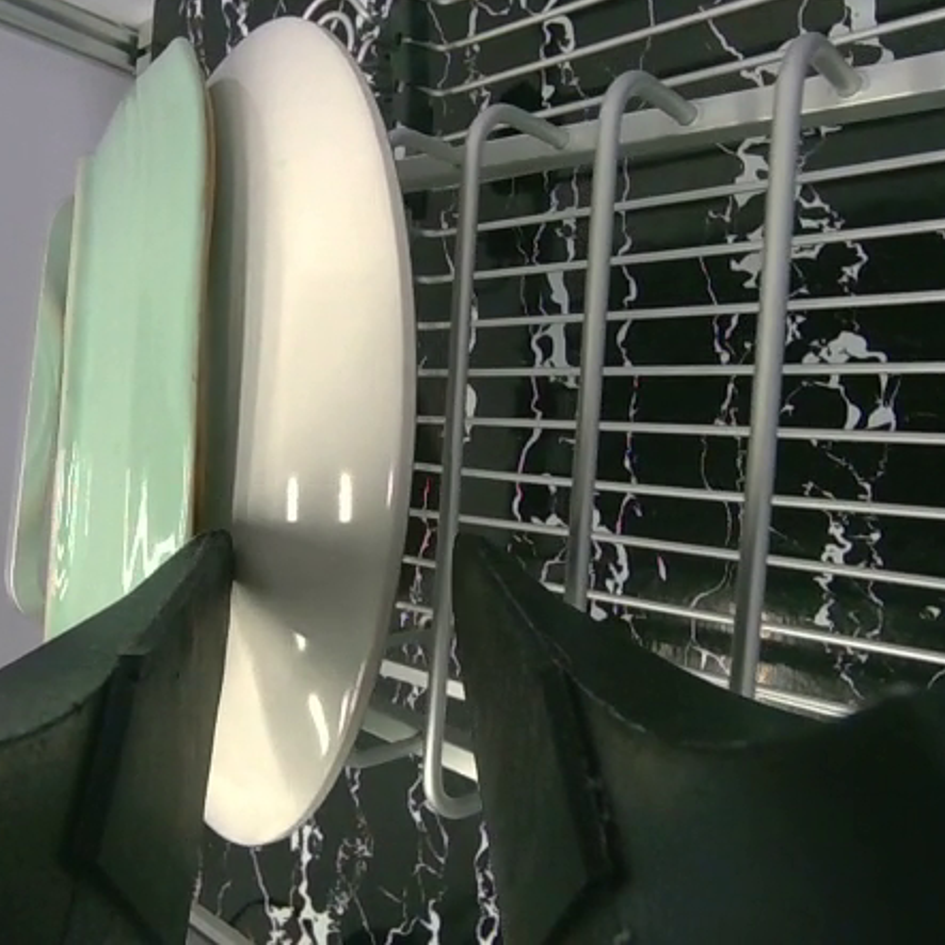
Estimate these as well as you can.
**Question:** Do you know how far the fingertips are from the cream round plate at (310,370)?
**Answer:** 1.3 in

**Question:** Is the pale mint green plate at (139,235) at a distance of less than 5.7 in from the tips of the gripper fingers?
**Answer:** Yes

